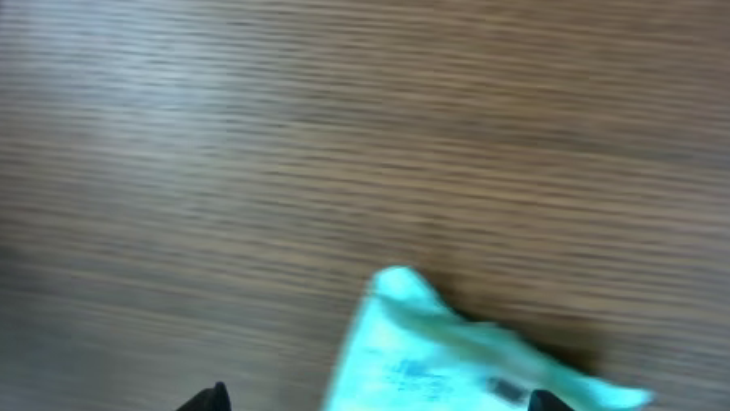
Which is further into the scene, the spot at 499,382 or the spot at 243,264? -> Between the spot at 243,264 and the spot at 499,382, the one that lies farther from the camera is the spot at 243,264.
Estimate the distance from the camera to the spot at 214,122. A rough figure will do. -> In camera coordinates, the spot at 214,122 has a depth of 6 inches.
How much distance separates the camera from the spot at 468,322? A rough figure will do. -> From where the picture was taken, the spot at 468,322 is about 6 inches away.
Camera-to-spot at 502,389 range? A rough figure will do. -> The distance between the lens and the spot at 502,389 is 6 inches.
Calculate the distance from the spot at 331,146 to the spot at 334,222. A rough figure will do. -> The segment joining the spot at 331,146 and the spot at 334,222 has a length of 1 inch.
Tell me how far it is between the spot at 502,389 and the spot at 243,264. A rough figure will do. -> Between the spot at 502,389 and the spot at 243,264, the distance is 3 inches.
